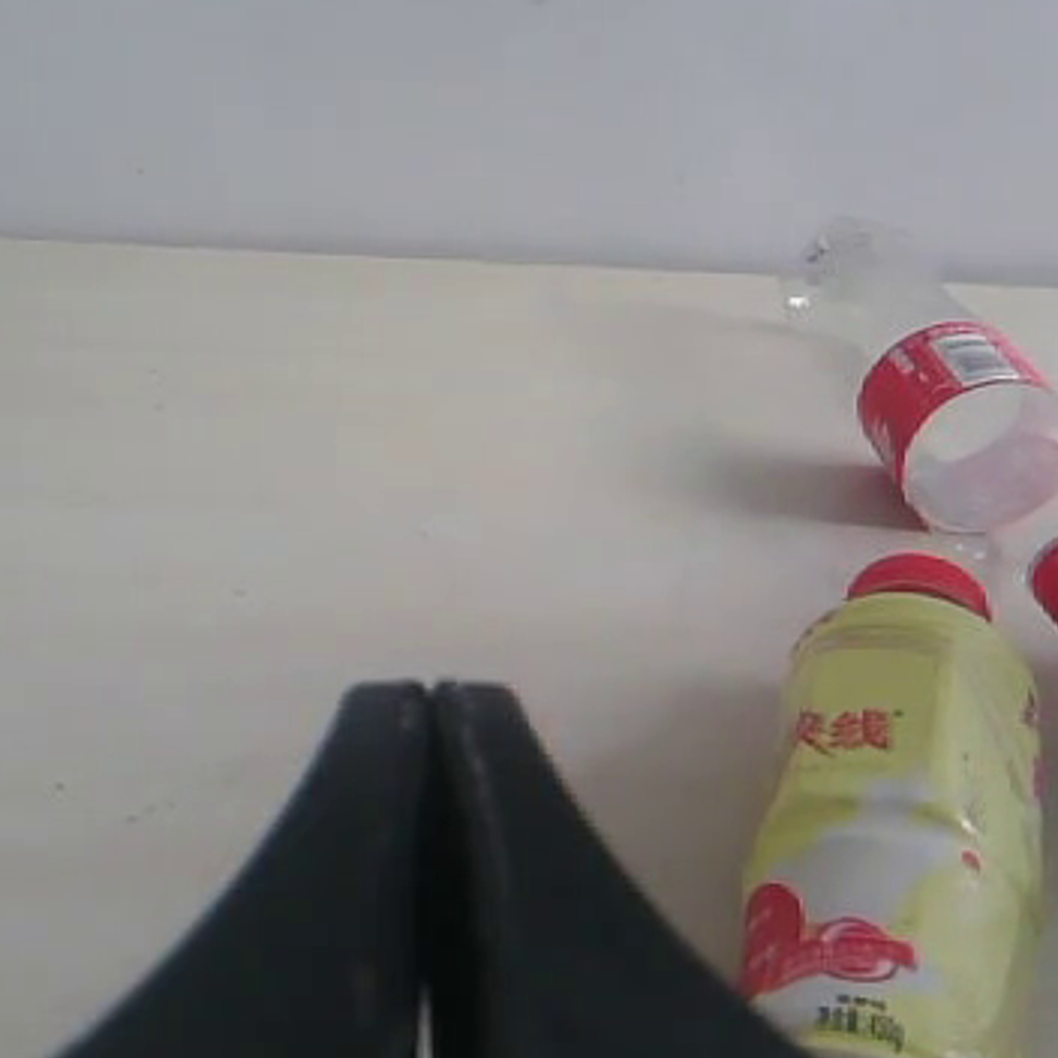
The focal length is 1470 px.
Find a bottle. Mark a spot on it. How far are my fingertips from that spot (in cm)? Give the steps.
Where the fingertips would meet: at (447, 793), depth: about 12.0 cm
Bottle: at (891, 885), depth: about 30.3 cm
Ahead = object depth - fingertip depth = 30.3 - 12.0 = 18.3 cm
Right of the fingertips: about 9.3 cm
Down from the fingertips: about 6.7 cm
Distance = sqrt(ahead^2 + right^2 + down^2) = sqrt(18.3^2 + 9.3^2 + 6.7^2) = 21.6 cm
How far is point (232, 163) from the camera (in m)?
0.670
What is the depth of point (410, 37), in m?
0.650
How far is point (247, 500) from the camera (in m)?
0.506
